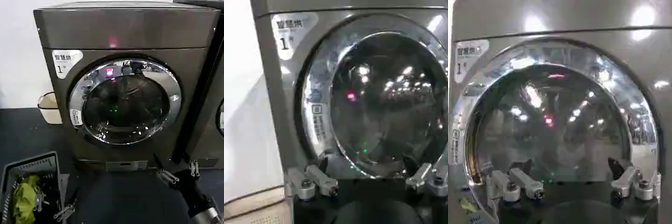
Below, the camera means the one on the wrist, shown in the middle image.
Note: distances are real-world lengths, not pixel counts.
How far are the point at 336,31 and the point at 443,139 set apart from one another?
445 mm

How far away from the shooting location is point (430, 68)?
23.76 inches

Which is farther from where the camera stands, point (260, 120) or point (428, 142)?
point (260, 120)

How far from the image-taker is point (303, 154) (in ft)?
1.721

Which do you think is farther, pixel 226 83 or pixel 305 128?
pixel 226 83

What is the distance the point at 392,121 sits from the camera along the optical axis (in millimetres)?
602

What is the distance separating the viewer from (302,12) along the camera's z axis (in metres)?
0.552

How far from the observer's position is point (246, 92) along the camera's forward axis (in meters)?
1.230

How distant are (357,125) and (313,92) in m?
0.163

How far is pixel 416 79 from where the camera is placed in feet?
2.035

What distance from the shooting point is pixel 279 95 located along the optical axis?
53.1cm

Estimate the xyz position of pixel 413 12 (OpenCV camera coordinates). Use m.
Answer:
(0.255, -0.327, 0.636)

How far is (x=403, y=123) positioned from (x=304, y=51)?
35.5 cm

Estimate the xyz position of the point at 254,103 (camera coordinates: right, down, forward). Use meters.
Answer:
(-0.474, -0.047, 1.236)

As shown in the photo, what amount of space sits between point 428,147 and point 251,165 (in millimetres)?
1003

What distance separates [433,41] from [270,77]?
493 millimetres

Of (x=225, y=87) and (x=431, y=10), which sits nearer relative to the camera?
(x=431, y=10)

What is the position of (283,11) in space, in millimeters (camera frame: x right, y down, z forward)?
(-133, -260, 541)

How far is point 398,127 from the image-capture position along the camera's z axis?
602mm

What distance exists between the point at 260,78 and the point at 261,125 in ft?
0.925

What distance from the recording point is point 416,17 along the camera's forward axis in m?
0.634
